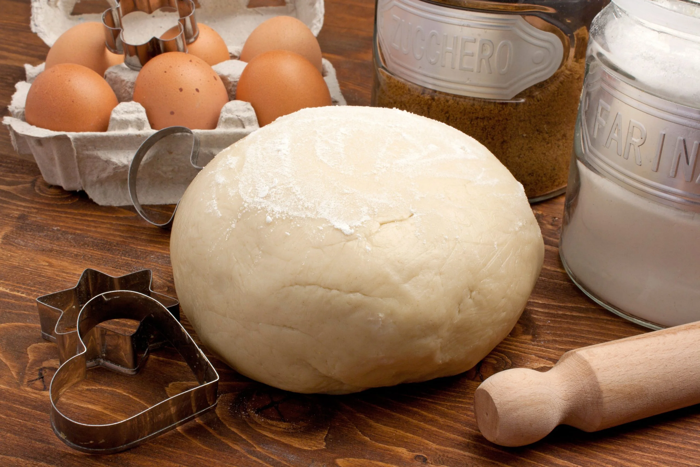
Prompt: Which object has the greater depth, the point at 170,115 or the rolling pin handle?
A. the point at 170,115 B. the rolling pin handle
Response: A. the point at 170,115

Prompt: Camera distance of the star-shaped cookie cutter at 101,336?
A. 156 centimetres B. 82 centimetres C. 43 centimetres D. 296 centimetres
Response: C. 43 centimetres

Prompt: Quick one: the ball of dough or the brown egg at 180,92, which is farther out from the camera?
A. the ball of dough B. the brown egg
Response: B. the brown egg

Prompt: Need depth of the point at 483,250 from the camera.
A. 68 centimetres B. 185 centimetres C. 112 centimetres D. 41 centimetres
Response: D. 41 centimetres

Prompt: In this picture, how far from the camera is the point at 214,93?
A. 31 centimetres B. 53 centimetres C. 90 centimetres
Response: B. 53 centimetres

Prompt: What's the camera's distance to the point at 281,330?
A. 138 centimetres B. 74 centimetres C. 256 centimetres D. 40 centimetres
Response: D. 40 centimetres

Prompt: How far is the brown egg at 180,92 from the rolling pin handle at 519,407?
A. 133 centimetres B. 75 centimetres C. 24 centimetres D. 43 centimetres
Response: C. 24 centimetres

